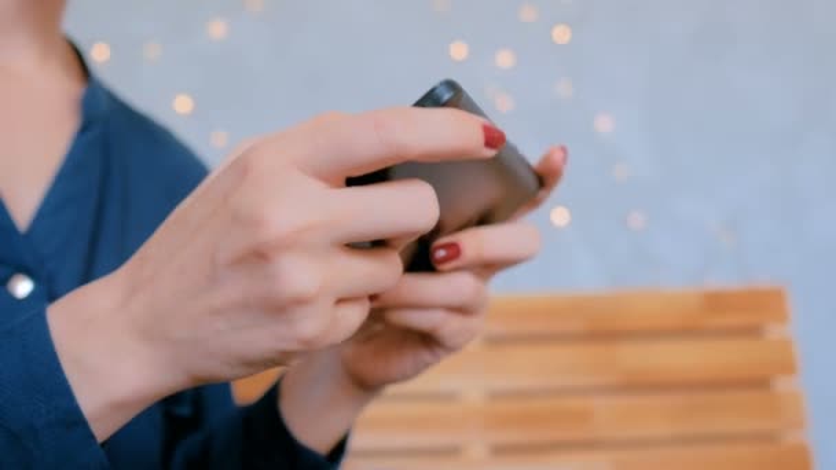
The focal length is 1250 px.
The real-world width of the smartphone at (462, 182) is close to 68 millimetres.
